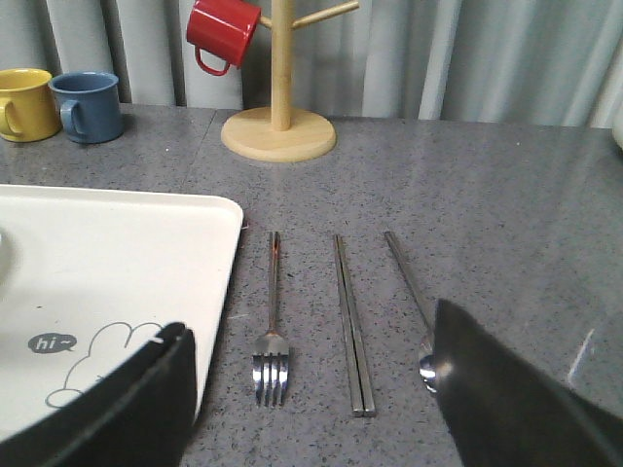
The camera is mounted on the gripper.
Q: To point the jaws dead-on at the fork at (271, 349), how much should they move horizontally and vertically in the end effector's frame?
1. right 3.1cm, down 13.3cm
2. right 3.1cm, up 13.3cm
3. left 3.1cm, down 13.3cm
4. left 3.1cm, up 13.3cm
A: 3. left 3.1cm, down 13.3cm
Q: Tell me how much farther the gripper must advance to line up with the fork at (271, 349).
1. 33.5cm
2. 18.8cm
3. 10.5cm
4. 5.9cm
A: 2. 18.8cm
